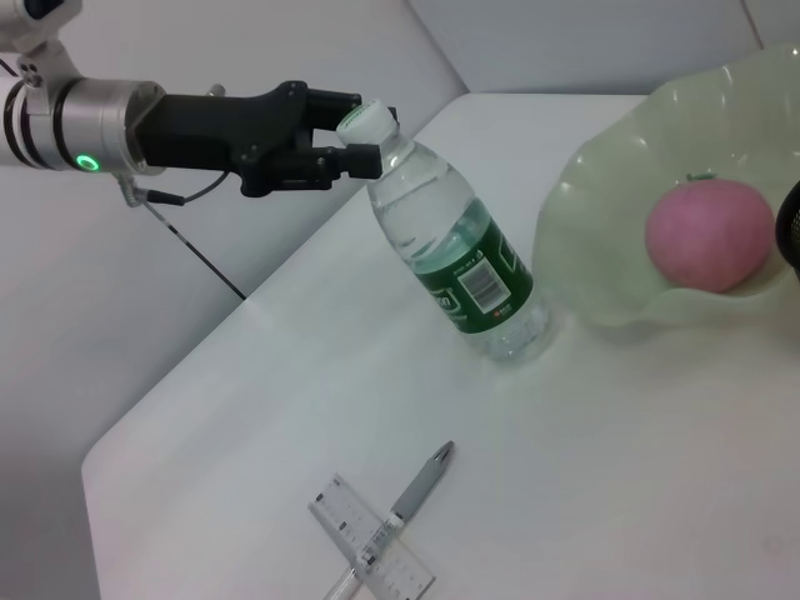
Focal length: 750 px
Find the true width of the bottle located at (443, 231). 0.056 m.
